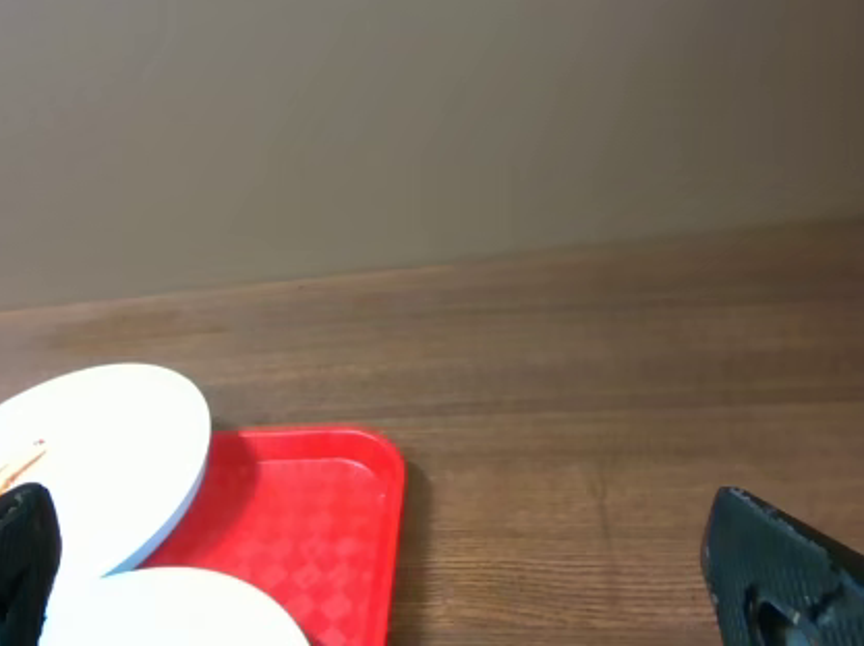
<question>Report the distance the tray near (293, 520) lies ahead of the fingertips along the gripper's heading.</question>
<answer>About 195 mm along the axis.</answer>
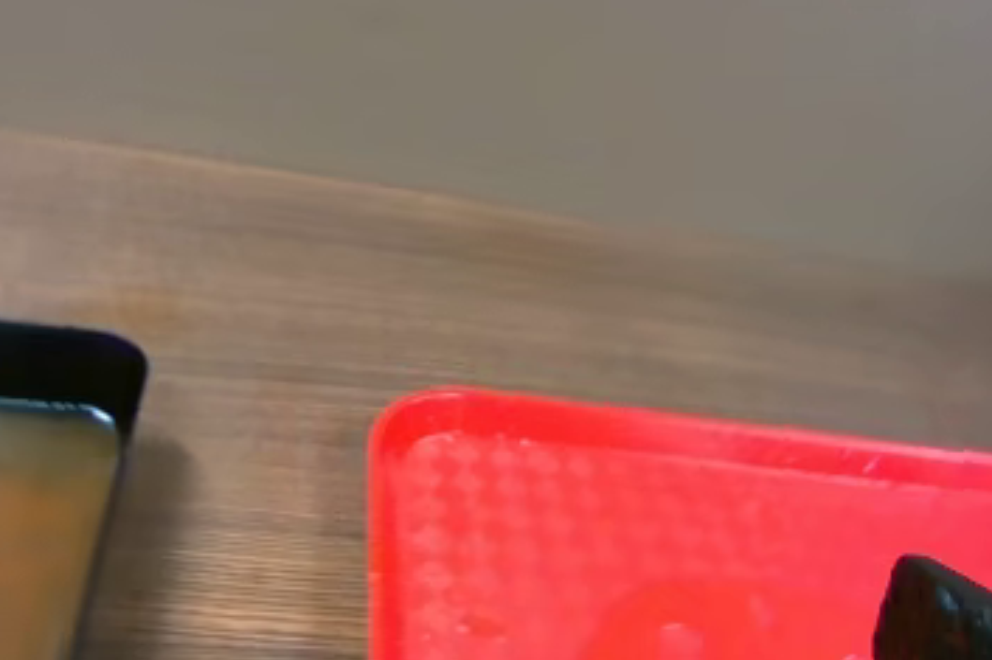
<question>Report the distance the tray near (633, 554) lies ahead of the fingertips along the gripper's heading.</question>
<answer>About 201 mm along the axis.</answer>
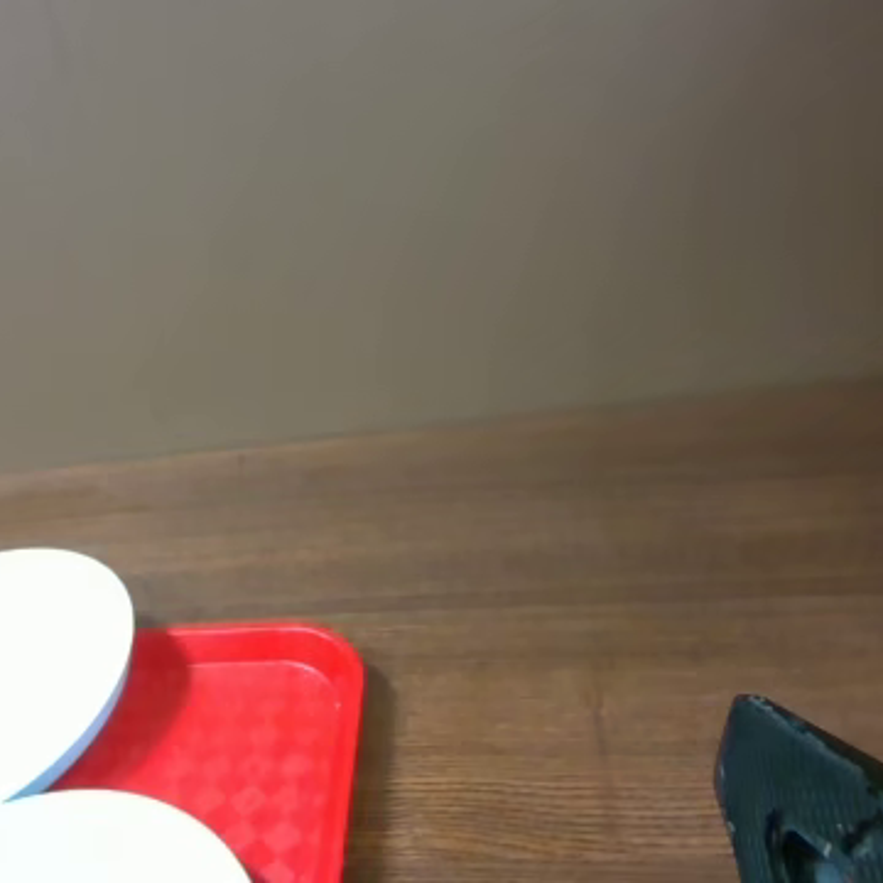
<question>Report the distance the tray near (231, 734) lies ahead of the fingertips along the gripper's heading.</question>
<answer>About 196 mm along the axis.</answer>
